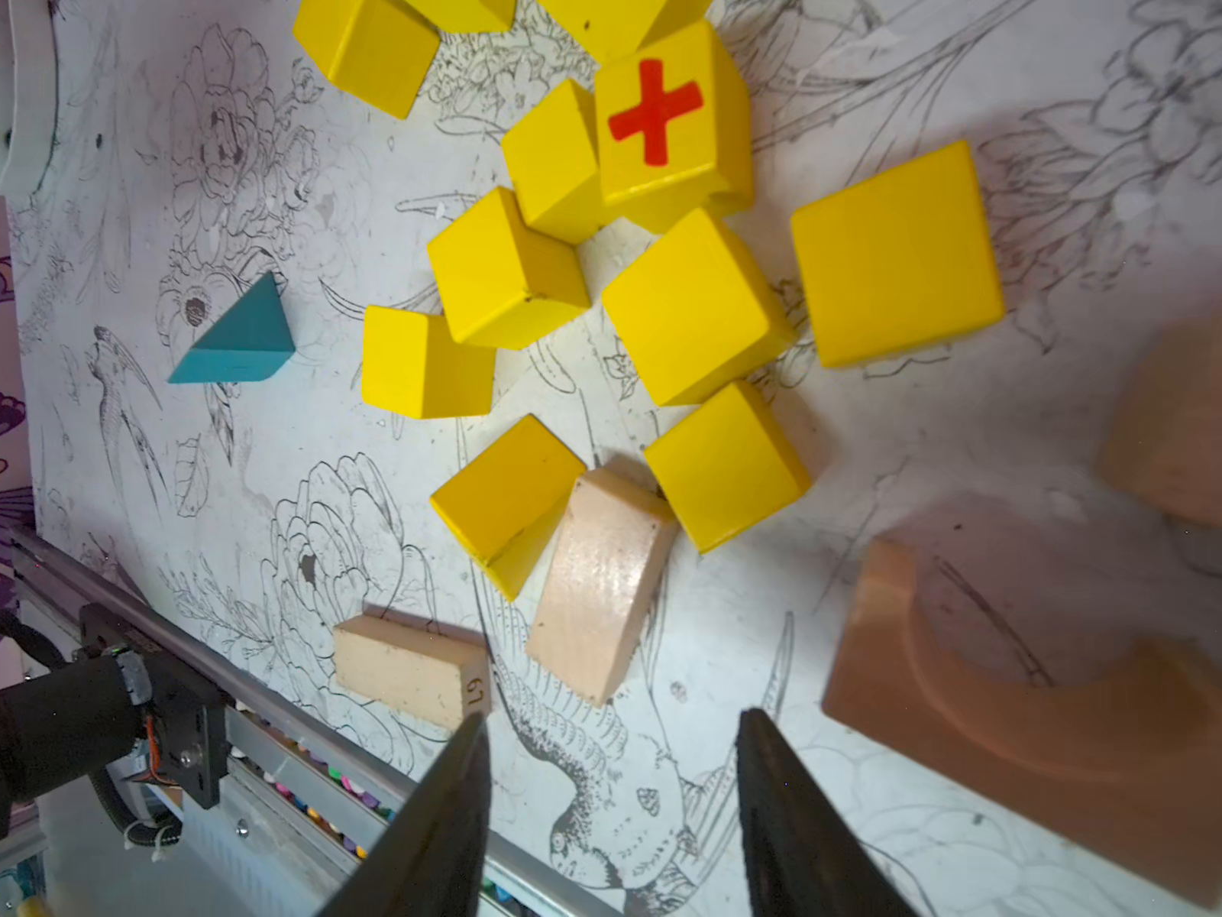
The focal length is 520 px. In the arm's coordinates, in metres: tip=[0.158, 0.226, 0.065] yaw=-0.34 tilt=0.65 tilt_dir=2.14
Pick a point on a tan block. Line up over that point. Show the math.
Tan block: pixel (602, 583)
Where the gripper would land: (722, 627)
Offset right in the picture ≈ -0.030 m
Offset up in the picture ≈ 0.011 m
Picture right, in the arm's axes = (cos(yaw), sin(yaw)) = (cos(-0.34), sin(-0.34)) = (0.943, -0.333)
Picture up, in the arm's axes = (-sin(yaw), cos(yaw)) = (0.333, 0.943)
Move = offset right × picture right + offset up × picture up = -0.030 × (0.943, -0.333) + 0.011 × (0.333, 0.943) = (-0.025, 0.020) m
Goal = tip + move = (0.158, 0.226) + (-0.025, 0.020) = (0.133, 0.246) m
Distance to move = √((-0.025)² + 0.020²) = 0.032 m
Lined up before moving (within 0.02 m)? 0.032 ≥ 0.02, so no
